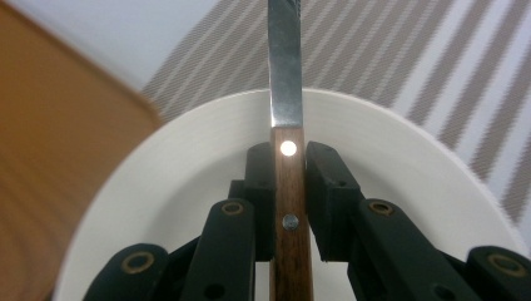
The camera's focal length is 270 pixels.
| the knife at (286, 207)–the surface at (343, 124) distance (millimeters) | 69 |
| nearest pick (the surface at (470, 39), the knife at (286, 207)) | knife at (286, 207) |
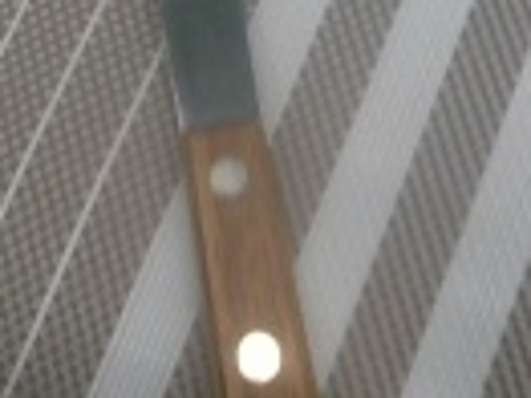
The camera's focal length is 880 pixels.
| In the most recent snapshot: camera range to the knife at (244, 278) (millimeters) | 133 |
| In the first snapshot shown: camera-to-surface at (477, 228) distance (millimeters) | 122 |
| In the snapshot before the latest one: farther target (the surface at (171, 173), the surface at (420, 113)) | surface at (420, 113) |
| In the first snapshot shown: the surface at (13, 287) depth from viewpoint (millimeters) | 154 |
